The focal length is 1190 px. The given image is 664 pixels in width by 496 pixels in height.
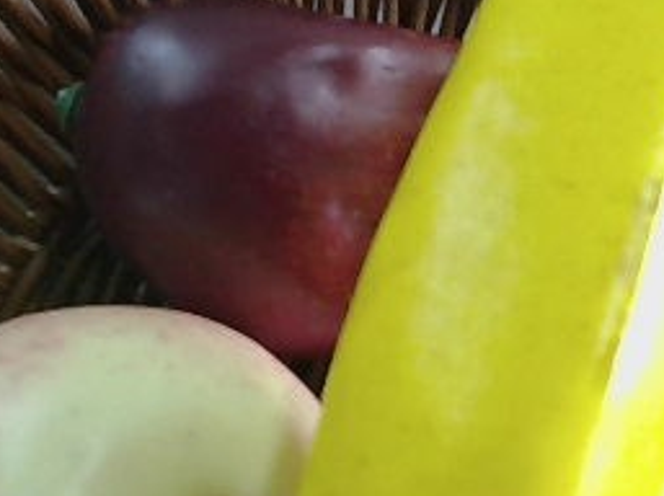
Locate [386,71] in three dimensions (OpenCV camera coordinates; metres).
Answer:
(0.008, -0.027, 0.184)

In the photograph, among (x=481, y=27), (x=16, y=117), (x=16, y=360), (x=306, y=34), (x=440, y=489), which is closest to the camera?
(x=440, y=489)

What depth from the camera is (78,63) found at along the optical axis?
217 mm

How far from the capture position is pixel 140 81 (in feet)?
0.624

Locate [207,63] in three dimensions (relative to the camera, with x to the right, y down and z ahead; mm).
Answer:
(-20, -29, 188)

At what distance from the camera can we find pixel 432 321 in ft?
0.386

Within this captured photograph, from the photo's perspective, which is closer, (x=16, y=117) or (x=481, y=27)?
(x=481, y=27)

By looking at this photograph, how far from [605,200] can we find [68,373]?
0.079 metres

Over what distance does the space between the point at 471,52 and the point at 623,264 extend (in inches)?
1.29

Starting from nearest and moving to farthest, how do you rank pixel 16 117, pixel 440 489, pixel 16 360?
pixel 440 489
pixel 16 360
pixel 16 117

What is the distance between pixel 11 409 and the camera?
15.6 centimetres

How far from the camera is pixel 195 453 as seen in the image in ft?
0.514

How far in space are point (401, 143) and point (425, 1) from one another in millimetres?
55

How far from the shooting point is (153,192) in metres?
0.188

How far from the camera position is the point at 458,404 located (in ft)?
0.373

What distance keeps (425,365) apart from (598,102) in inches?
1.23

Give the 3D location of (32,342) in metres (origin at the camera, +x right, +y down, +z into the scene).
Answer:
(-0.041, 0.013, 0.165)

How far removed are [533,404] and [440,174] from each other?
0.027 meters

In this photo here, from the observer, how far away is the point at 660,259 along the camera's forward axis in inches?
4.50

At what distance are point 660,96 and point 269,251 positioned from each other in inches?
3.11

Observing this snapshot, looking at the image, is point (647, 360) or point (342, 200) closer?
point (647, 360)

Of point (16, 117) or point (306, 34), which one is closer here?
point (306, 34)

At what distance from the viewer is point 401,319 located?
4.75 inches
